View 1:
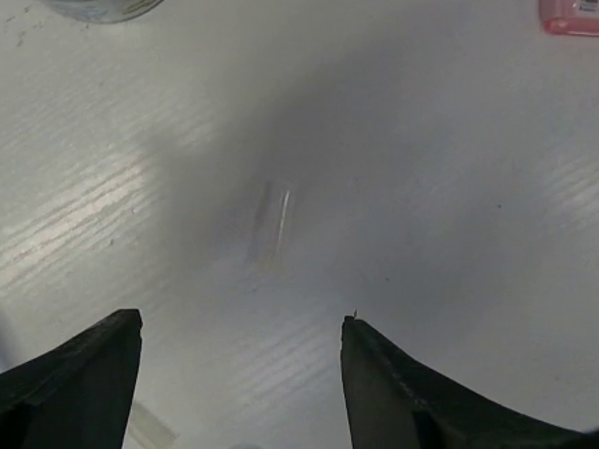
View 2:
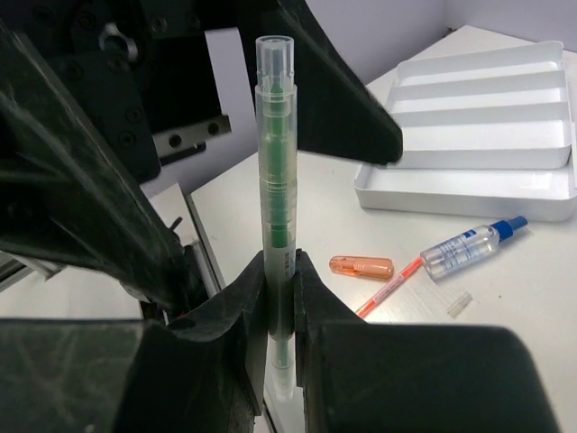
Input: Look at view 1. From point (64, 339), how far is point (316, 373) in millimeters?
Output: 103
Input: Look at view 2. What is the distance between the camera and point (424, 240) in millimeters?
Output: 465
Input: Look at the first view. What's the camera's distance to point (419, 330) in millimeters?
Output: 220
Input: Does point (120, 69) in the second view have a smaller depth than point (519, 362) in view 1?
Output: yes
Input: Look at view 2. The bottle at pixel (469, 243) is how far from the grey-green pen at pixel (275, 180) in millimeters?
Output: 386
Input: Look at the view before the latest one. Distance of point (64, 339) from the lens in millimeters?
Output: 204
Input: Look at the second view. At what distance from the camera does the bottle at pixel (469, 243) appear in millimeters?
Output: 411
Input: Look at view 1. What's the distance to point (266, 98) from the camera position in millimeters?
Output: 195
